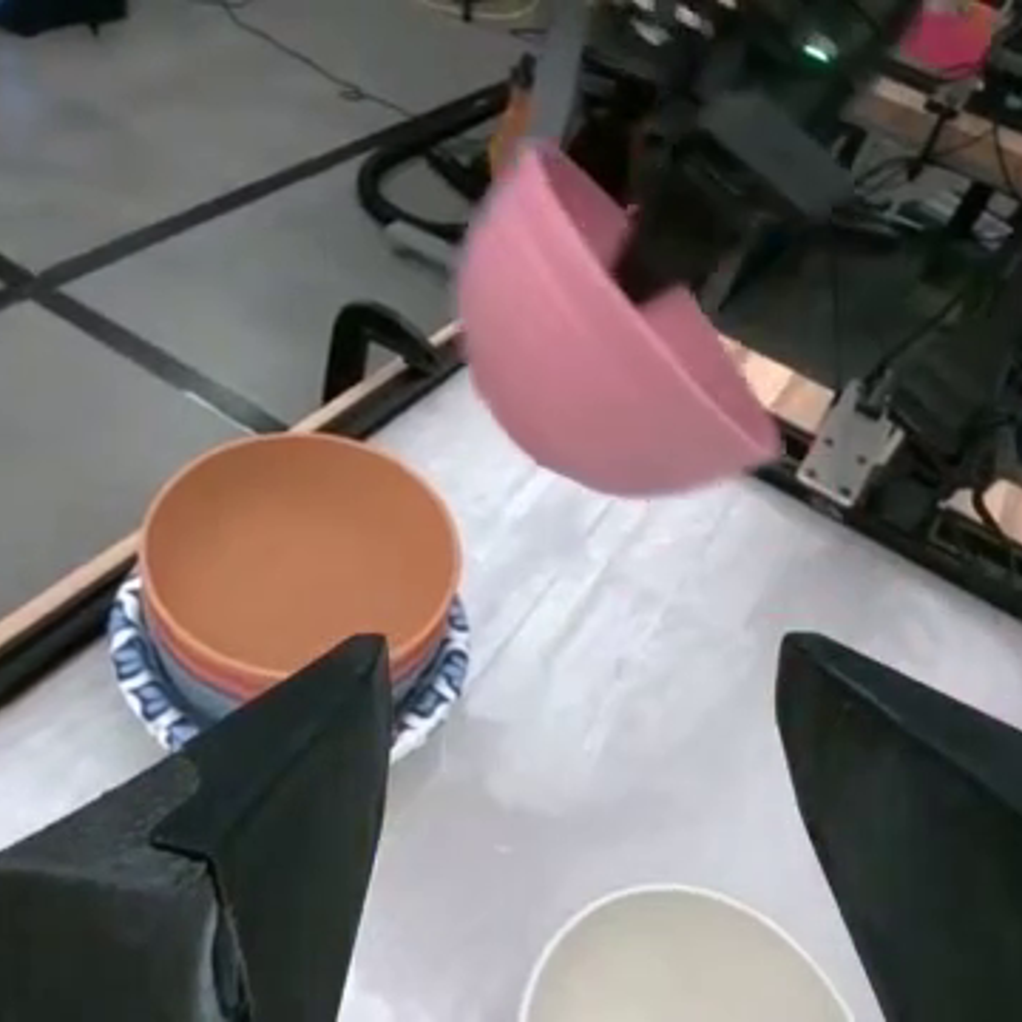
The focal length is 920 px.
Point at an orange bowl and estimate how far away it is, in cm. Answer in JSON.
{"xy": [299, 540], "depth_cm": 50.9}
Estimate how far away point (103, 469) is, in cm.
166.2
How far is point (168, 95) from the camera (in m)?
2.877
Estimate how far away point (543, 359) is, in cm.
31.2
